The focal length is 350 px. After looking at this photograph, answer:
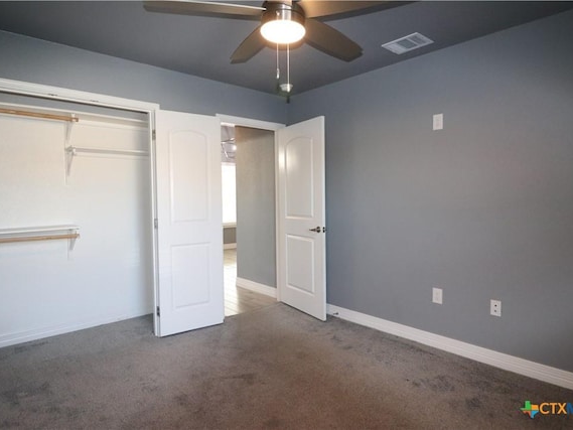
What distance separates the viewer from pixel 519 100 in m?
2.48

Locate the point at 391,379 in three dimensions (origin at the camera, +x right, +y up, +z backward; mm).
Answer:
(732, -1148, -2441)

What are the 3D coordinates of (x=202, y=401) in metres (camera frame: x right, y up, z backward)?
(-0.53, -1.18, -2.20)

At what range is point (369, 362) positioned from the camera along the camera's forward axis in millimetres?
2690

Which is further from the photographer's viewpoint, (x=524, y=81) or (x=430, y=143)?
(x=430, y=143)

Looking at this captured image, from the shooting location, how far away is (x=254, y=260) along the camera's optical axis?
4.83m

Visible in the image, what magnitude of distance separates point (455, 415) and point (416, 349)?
2.83 feet

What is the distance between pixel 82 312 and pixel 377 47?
3.64 meters

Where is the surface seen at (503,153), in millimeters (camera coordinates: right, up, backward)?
(1582, 449, -2554)

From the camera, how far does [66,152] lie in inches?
131

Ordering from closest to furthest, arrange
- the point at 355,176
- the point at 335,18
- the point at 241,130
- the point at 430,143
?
1. the point at 335,18
2. the point at 430,143
3. the point at 355,176
4. the point at 241,130

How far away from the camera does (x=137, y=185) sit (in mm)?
3794

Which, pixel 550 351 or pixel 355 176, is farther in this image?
pixel 355 176

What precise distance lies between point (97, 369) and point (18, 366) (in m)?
0.63

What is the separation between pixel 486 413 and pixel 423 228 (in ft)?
4.67

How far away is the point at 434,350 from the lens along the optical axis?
2876 millimetres

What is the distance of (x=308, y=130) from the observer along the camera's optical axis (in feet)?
11.9

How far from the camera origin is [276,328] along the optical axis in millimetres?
3390

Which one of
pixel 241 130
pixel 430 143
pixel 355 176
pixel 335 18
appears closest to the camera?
pixel 335 18

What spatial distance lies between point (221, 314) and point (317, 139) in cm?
203

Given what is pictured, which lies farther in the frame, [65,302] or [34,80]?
[65,302]

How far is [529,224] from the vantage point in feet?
8.05

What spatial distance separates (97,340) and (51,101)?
2.24 m
